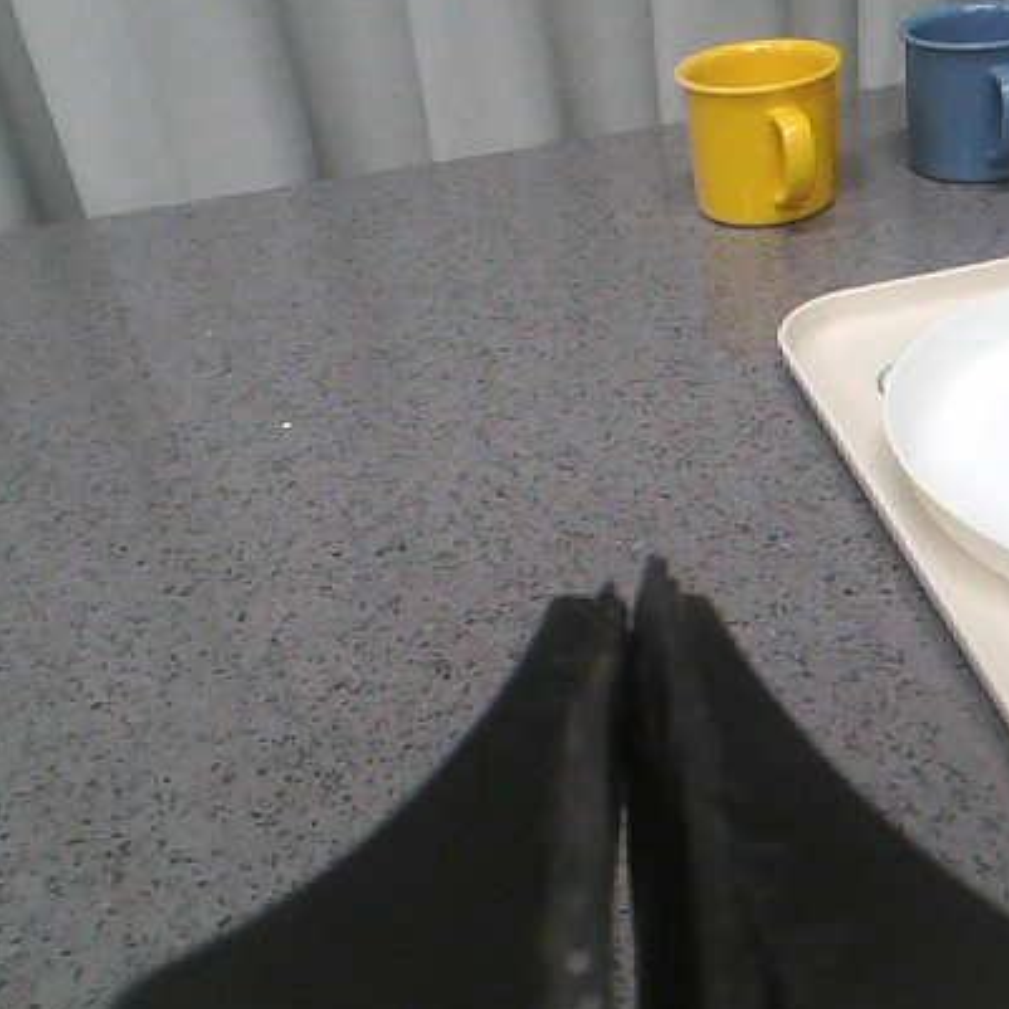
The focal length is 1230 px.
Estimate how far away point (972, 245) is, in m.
0.536
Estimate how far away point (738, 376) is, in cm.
46.0
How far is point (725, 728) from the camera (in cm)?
9.2
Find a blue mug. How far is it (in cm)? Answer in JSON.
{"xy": [982, 59], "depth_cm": 56.0}
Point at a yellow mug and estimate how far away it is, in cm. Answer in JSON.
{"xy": [766, 101], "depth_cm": 54.6}
